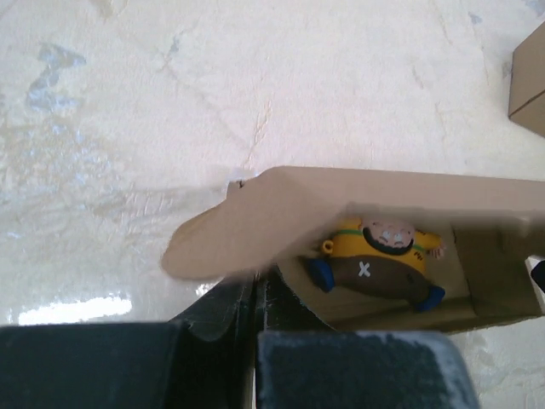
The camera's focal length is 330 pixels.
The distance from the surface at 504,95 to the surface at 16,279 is 0.438 metres.
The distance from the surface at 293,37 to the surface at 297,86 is 0.054 metres.
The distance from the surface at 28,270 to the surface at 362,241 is 0.197 metres.
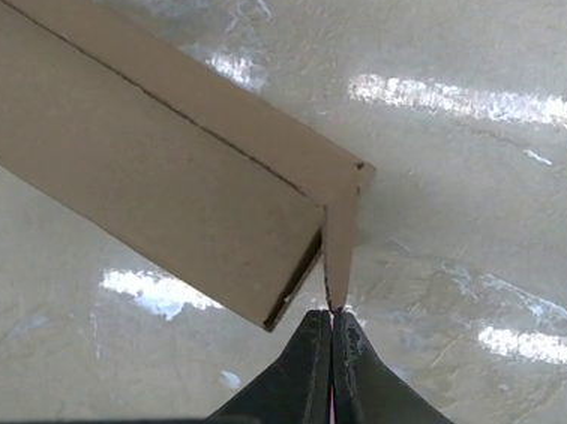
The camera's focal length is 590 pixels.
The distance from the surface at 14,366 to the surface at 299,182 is 0.201 metres.
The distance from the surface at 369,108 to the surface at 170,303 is 0.125 metres.
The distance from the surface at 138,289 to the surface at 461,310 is 0.146 metres.
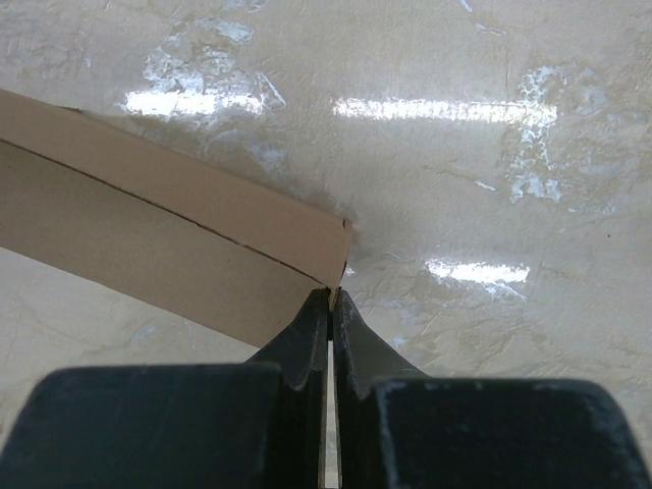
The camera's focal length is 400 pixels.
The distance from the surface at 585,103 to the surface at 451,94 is 0.074 metres.
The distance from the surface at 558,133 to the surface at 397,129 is 0.092 metres.
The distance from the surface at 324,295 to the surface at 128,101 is 0.192 metres.
